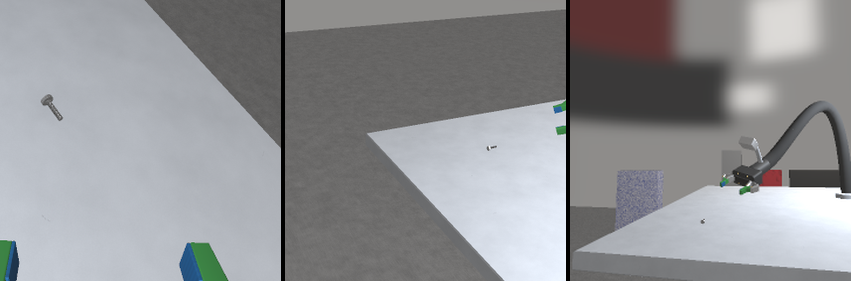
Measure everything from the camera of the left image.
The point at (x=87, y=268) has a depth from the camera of 0.181 m.
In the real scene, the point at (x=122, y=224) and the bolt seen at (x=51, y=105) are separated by 0.099 m, point to point.
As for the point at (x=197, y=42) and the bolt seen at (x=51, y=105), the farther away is the point at (x=197, y=42).
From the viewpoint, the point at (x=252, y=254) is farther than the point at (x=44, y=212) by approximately 0.050 m.
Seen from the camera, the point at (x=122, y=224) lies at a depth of 0.206 m.
